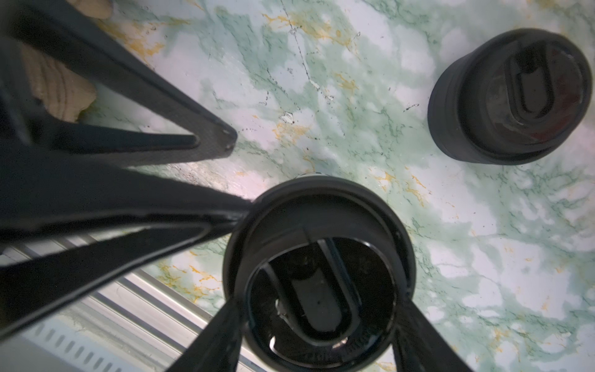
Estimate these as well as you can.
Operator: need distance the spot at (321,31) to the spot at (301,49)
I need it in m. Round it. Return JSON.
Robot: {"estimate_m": 0.02}
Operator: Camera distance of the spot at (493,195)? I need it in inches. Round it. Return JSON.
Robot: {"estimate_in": 8}
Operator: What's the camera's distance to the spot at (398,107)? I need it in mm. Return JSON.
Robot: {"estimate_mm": 188}
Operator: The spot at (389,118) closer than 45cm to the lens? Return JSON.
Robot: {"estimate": true}
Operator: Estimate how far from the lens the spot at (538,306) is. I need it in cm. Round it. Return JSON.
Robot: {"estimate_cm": 23}
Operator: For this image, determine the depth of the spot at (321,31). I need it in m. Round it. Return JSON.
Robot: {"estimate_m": 0.17}
